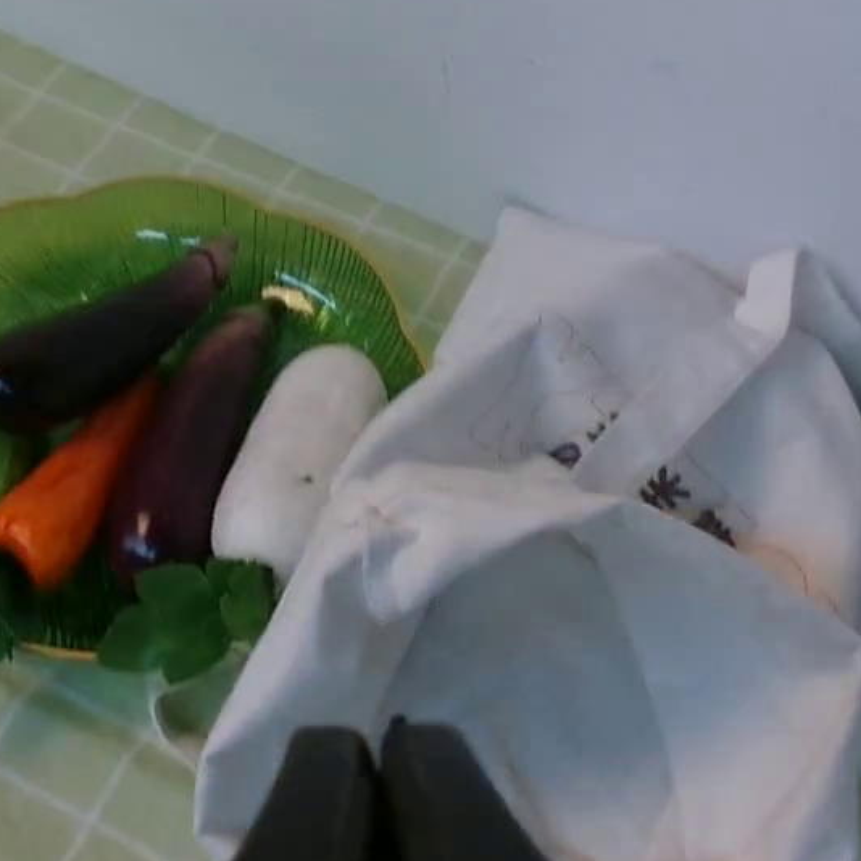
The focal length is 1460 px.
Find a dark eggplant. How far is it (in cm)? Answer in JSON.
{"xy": [58, 361], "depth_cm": 53.4}
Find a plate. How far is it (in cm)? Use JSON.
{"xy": [44, 253], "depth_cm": 65.5}
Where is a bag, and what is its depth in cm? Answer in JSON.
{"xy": [639, 571], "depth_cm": 52.6}
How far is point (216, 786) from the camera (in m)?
0.473
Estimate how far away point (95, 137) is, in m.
0.727
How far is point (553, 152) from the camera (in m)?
0.628
